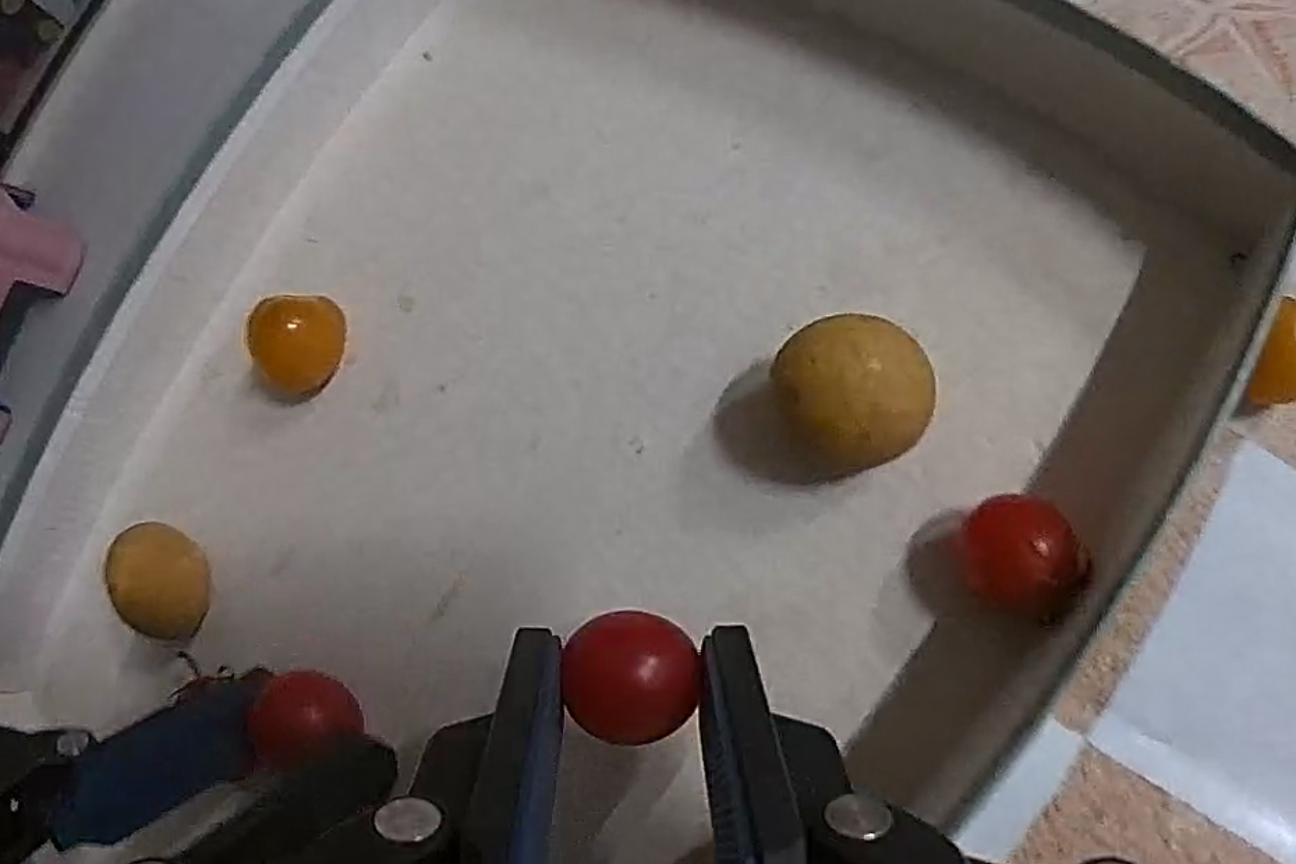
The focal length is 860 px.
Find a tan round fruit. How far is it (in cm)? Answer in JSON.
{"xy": [852, 379], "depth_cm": 12.9}
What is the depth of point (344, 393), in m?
0.19
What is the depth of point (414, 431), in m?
0.18
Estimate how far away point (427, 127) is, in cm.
20.1
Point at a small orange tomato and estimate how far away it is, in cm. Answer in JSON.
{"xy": [1285, 374], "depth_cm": 11.7}
